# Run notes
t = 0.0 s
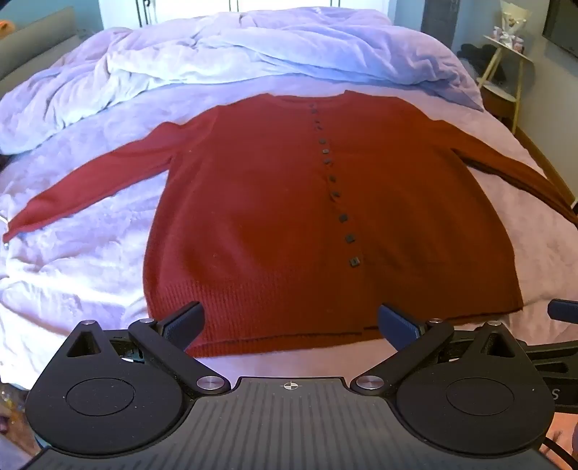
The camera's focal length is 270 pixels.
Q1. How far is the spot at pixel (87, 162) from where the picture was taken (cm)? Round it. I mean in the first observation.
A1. 40 cm

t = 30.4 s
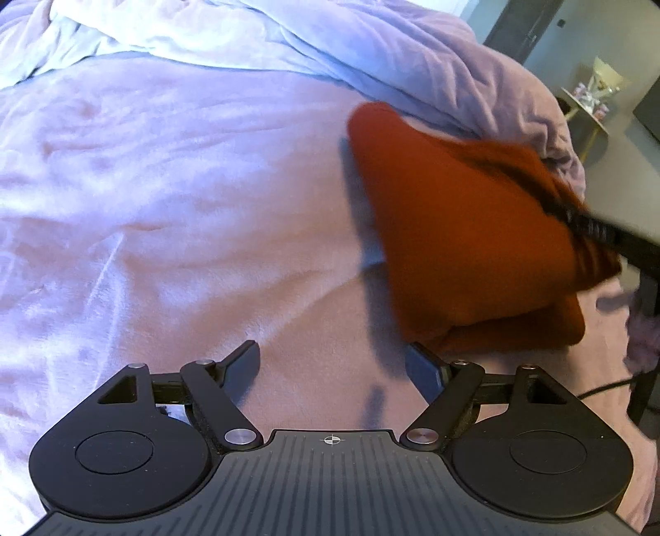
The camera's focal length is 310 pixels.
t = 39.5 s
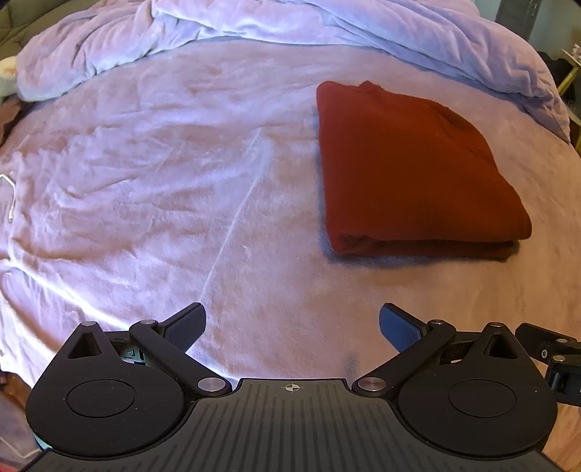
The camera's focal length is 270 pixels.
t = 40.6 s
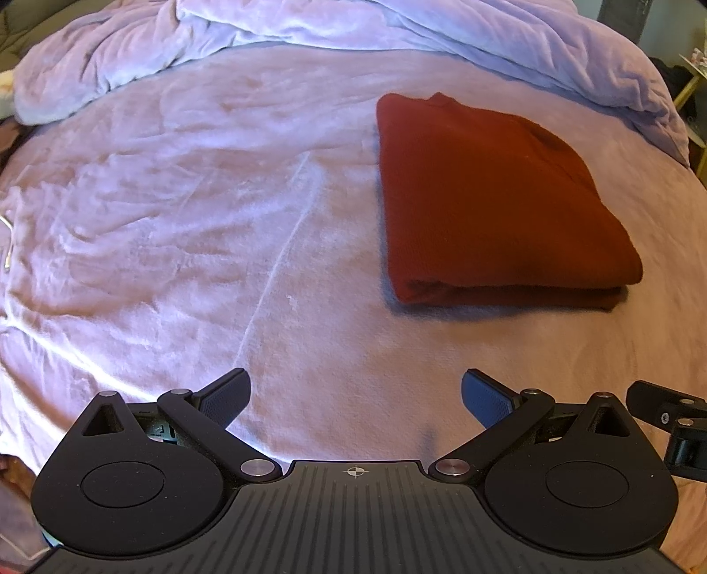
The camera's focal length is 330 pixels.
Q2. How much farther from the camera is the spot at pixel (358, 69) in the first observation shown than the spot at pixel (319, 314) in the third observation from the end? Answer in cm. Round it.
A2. 39 cm

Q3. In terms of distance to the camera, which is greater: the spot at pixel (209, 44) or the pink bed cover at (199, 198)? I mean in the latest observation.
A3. the spot at pixel (209, 44)

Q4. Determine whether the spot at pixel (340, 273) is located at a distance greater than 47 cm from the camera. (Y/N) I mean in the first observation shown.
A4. N

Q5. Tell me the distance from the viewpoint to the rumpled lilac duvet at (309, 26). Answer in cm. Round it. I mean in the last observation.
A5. 47 cm

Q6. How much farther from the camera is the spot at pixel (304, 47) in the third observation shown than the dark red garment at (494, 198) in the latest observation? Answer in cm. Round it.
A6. 26 cm

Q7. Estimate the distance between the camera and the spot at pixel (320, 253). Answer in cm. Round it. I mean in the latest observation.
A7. 25 cm

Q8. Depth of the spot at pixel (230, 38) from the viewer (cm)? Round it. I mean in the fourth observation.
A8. 51 cm

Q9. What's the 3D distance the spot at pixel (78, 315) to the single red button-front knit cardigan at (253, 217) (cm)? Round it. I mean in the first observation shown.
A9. 26 cm

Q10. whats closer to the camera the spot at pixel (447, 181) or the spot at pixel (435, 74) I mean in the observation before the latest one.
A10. the spot at pixel (447, 181)

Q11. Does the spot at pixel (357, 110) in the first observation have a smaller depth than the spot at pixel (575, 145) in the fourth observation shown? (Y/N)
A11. N

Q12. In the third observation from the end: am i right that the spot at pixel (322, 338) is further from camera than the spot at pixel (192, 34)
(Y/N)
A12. N

